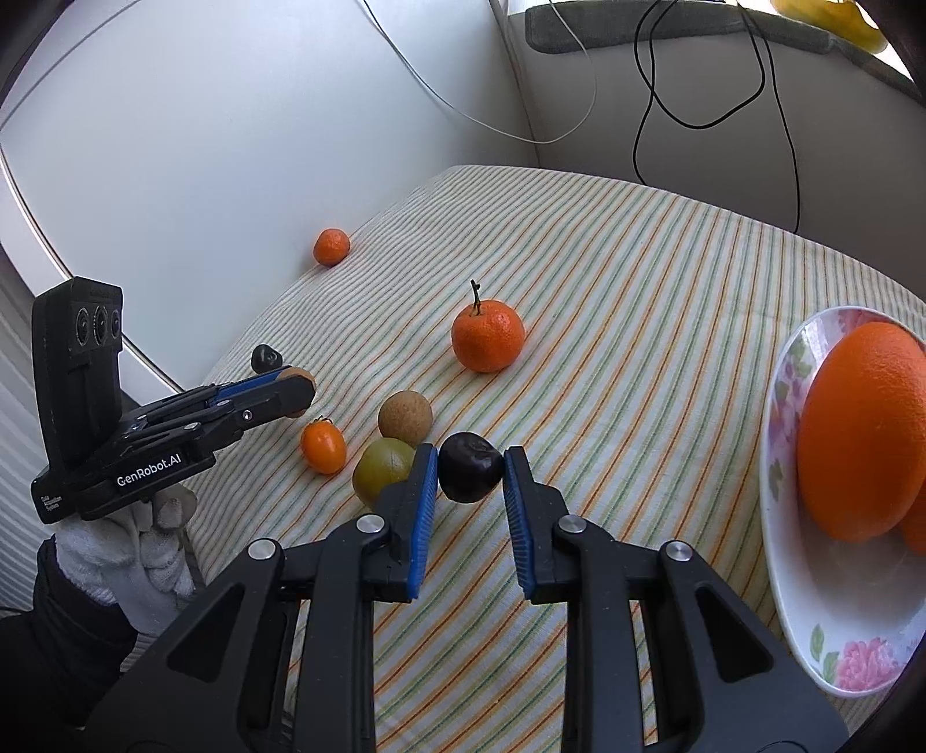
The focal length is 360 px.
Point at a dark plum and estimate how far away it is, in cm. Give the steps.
Pixel: (470, 475)
Edges: (471, 432), (471, 503)
Size in pixels = 503 − 432 = 71 px
Physical size ≈ 2.4 cm
Depth = focal length × physical size / size in pixels = 360 × 2.4 / 71 = 12.2 cm
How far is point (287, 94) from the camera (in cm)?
24.1
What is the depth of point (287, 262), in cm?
33.0
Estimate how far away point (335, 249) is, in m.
0.315
